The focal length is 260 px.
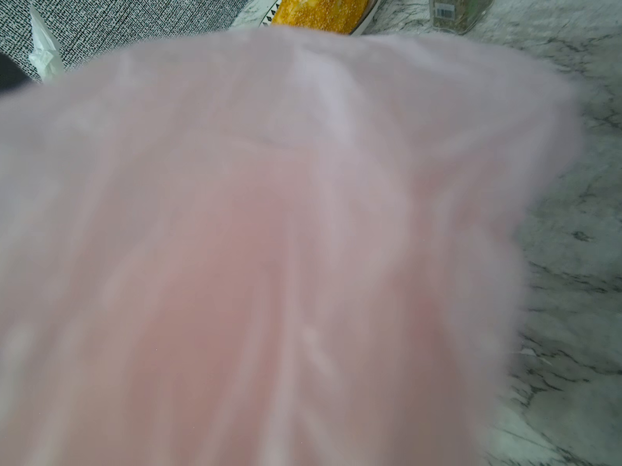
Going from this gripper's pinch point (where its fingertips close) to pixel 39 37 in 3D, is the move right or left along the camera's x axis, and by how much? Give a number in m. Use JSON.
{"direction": "left", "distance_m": 0.381}

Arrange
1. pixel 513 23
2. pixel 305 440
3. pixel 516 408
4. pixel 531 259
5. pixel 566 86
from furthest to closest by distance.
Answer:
pixel 513 23 → pixel 566 86 → pixel 531 259 → pixel 516 408 → pixel 305 440

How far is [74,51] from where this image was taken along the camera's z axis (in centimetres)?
44.6

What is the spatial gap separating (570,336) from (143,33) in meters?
0.756

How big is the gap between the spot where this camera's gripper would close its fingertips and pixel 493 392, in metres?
0.155

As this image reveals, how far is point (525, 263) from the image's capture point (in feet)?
0.646

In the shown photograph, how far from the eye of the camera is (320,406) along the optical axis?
72mm

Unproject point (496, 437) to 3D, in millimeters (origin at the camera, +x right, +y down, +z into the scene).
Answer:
(110, 114, 172)

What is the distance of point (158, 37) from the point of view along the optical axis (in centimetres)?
52.6

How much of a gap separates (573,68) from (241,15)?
601 millimetres

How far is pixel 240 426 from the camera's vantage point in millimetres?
64

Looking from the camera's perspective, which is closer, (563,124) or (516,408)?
(516,408)

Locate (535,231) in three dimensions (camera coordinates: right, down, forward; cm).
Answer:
(15.6, -0.1, 20.1)

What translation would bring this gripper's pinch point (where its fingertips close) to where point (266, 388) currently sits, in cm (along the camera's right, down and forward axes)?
(-2.0, 4.3, 6.9)

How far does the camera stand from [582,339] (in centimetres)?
17.3

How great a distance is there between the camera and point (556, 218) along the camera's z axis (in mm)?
199

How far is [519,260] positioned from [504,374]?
0.072 meters

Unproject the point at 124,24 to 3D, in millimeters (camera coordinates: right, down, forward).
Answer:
(-379, -395, 480)

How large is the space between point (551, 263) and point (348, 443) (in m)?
0.170

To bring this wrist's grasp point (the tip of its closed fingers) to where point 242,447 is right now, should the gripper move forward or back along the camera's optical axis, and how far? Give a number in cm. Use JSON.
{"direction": "back", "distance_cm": 3.7}

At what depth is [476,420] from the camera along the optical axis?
17.8 centimetres

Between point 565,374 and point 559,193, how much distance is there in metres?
0.112

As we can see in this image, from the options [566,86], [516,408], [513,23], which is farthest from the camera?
[513,23]

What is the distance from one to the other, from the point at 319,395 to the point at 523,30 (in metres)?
0.343

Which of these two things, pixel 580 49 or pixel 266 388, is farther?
pixel 580 49

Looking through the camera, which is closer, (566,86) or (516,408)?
(516,408)

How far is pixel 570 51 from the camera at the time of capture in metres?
0.235
